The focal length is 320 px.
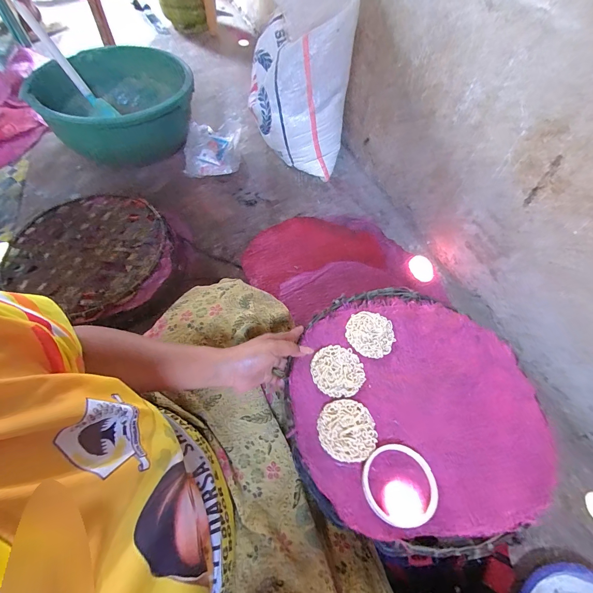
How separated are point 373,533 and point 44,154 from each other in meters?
1.252

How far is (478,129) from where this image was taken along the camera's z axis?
64.5 centimetres

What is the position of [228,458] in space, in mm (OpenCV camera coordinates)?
(-98, 234, 464)

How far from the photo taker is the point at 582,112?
0.480m

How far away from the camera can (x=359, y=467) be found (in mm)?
399

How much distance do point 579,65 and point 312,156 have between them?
656 mm

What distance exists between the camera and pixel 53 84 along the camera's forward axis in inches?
38.86

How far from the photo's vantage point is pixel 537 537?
55.2cm

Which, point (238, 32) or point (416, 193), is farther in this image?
point (238, 32)

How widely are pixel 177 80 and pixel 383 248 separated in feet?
2.710

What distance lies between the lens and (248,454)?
46.9 centimetres

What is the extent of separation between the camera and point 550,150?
534 millimetres

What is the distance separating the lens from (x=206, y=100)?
1.199m

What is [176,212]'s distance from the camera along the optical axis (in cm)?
91.5

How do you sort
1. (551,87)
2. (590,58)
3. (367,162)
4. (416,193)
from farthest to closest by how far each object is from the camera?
(367,162) > (416,193) > (551,87) > (590,58)

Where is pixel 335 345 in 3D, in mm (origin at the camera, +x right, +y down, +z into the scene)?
(59, 75, 489)

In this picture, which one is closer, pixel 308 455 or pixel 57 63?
pixel 308 455

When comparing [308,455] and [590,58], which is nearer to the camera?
[308,455]

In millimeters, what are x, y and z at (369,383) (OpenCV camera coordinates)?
(107, 126, 469)

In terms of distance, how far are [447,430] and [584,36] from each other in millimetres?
586

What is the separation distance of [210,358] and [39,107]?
2.854 ft

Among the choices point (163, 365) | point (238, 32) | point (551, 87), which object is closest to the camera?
point (163, 365)

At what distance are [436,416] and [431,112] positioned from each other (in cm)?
67.3
